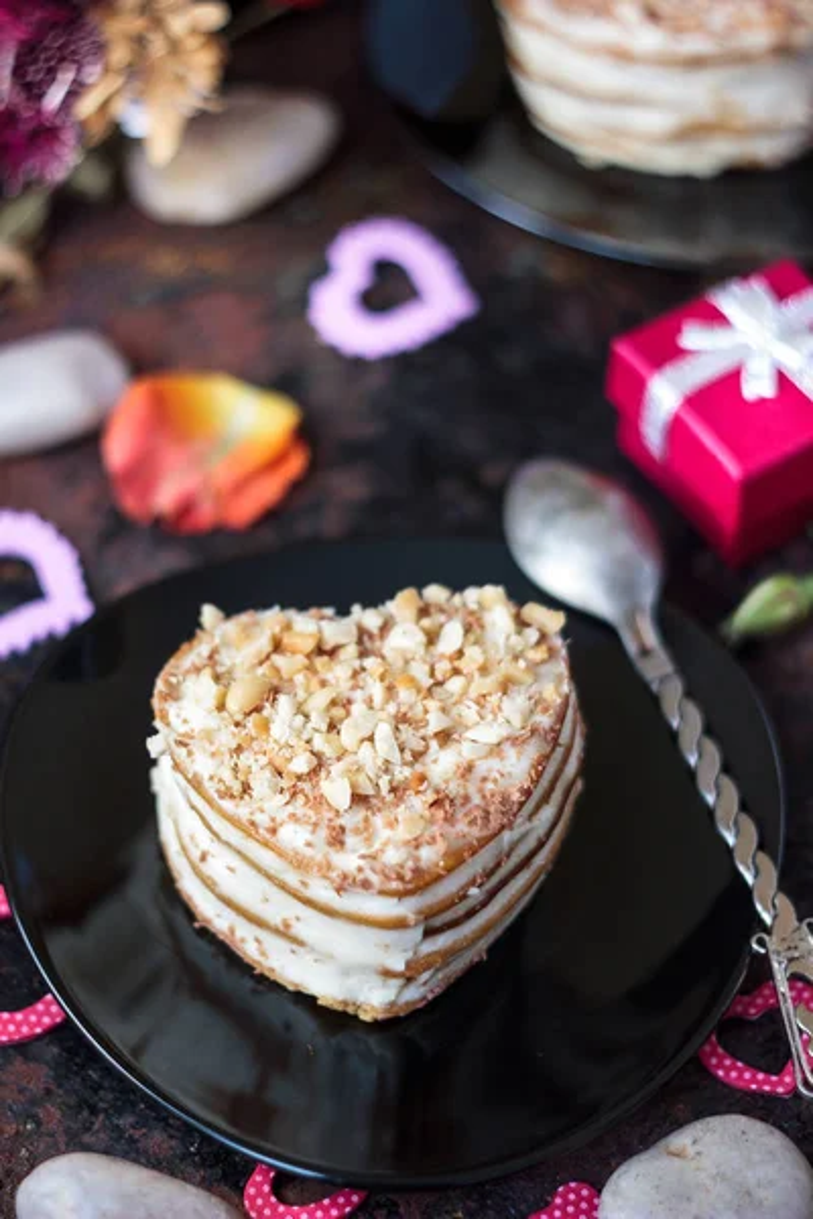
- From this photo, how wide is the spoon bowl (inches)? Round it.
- about 1 inch
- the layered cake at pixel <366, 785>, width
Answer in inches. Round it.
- about 3 inches
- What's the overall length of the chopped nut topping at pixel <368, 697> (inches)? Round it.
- about 3 inches
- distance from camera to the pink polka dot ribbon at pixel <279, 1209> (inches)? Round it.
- about 17 inches
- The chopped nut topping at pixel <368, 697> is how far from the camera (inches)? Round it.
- about 17 inches
